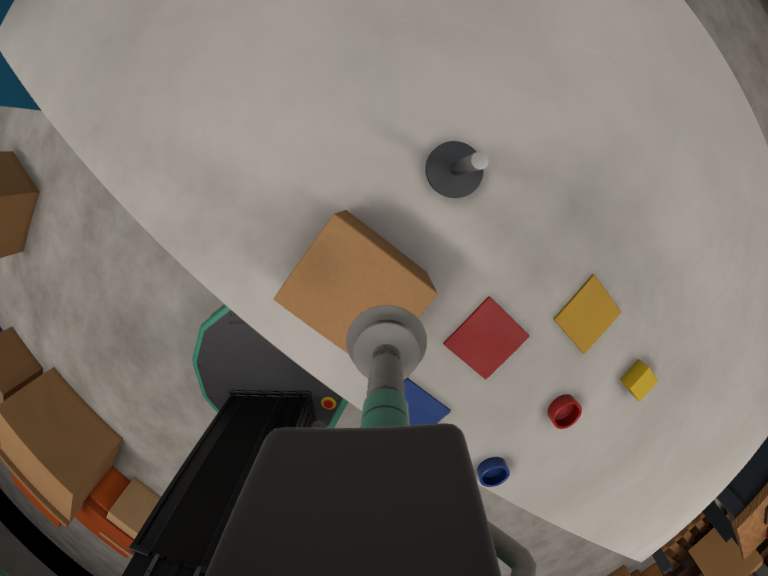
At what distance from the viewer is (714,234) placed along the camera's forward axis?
1.337ft

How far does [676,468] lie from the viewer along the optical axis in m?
0.560

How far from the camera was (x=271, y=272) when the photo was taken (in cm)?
43.3

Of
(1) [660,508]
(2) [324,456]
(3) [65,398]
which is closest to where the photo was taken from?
(2) [324,456]

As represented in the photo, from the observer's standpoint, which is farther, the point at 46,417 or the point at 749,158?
the point at 46,417

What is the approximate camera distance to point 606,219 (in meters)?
0.409

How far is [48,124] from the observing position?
988mm

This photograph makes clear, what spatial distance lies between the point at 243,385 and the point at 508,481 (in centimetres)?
85.8

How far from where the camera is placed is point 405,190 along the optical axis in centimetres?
40.5

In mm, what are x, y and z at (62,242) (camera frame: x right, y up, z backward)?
(-1588, 225, -1153)

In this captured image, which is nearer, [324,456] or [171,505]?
[324,456]

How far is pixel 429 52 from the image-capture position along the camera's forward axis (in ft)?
1.169

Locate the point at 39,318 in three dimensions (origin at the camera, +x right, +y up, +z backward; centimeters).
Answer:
(-200.4, -17.7, -126.6)

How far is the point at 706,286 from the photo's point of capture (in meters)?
0.433

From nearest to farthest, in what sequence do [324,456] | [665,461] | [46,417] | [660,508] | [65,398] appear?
1. [324,456]
2. [665,461]
3. [660,508]
4. [46,417]
5. [65,398]

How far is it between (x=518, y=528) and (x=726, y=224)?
197.8 centimetres

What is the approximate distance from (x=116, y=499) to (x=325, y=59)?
8.128 ft

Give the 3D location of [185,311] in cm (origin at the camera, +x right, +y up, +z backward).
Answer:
(-81.0, -9.6, -123.6)

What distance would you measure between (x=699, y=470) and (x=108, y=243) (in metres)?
2.299

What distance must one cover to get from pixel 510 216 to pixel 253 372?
0.918m

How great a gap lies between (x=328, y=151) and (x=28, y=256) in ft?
6.800

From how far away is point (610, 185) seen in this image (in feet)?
1.299

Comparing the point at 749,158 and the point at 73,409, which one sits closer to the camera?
the point at 749,158
